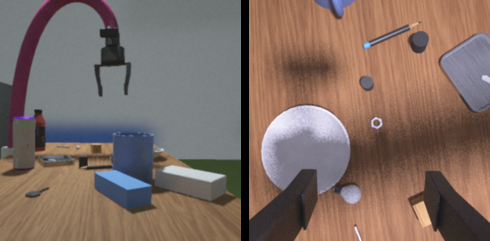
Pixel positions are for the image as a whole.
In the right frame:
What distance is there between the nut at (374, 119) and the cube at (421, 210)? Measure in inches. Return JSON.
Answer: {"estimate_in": 5.8}
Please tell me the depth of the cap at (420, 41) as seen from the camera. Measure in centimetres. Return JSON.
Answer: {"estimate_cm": 37.4}
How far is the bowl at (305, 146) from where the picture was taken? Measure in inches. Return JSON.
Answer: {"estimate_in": 15.7}
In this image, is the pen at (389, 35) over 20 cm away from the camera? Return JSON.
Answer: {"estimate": true}
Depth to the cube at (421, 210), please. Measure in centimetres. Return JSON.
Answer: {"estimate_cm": 35.0}
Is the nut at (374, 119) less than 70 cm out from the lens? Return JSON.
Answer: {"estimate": true}
